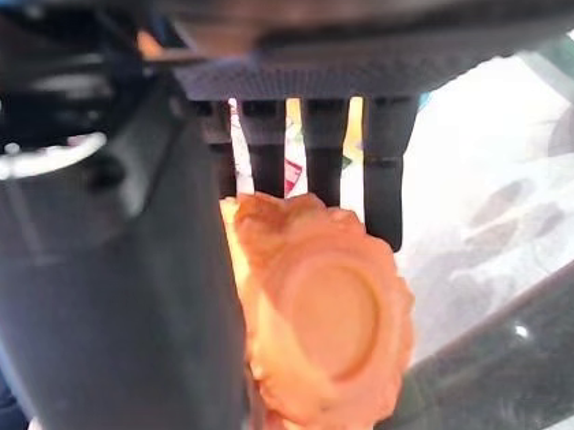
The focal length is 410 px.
Operator: Using depth, how far is point (331, 269) from point (110, 108)?
Robot: 8.0 cm
Operator: Depth of point (331, 269) from the viewer?
Robot: 11.8 cm
Operator: Need the closer of point (387, 382) and point (182, 262) to the camera.
Robot: Point (182, 262)
Operator: What is the depth value of point (263, 329)?
Robot: 10.7 cm
Operator: Judging from the image, how far is point (263, 329) from point (387, 382)?
Robot: 4.5 cm
